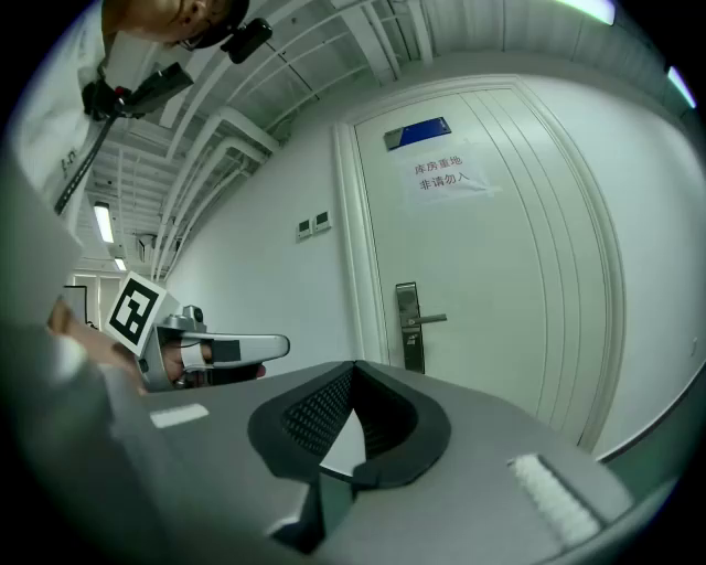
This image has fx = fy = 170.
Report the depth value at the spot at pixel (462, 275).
The depth is 48.4 centimeters.
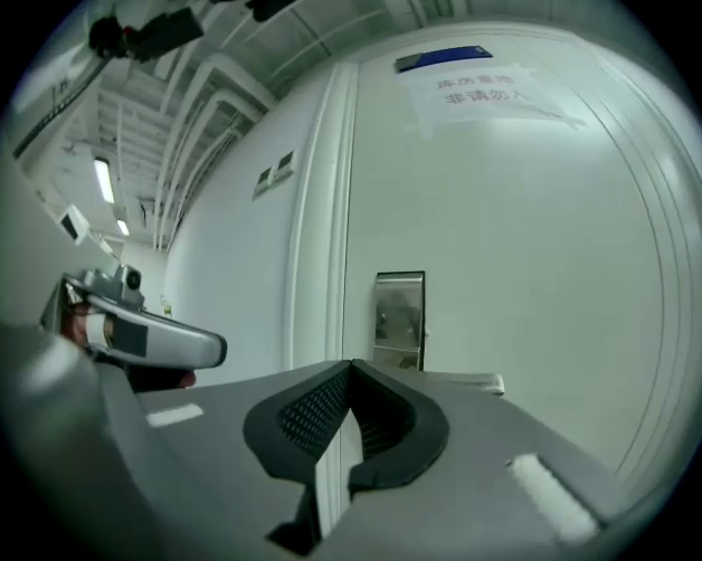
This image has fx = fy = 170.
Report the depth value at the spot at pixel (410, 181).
The depth is 23.8 centimeters.
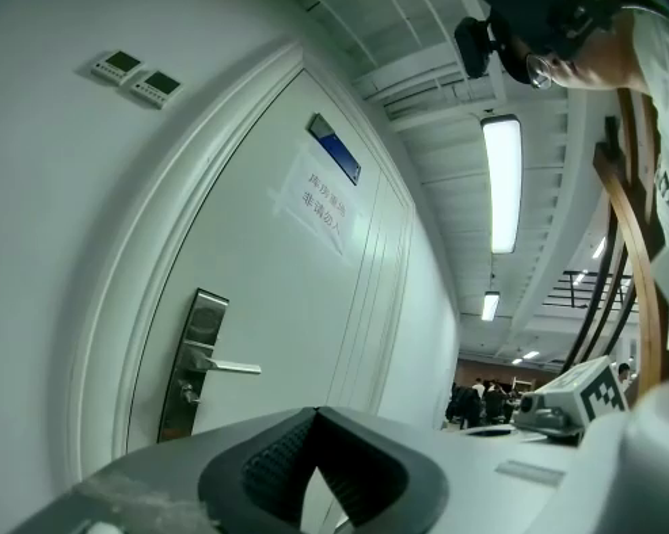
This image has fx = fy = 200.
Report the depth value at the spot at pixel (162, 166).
The depth is 28.1 centimeters.
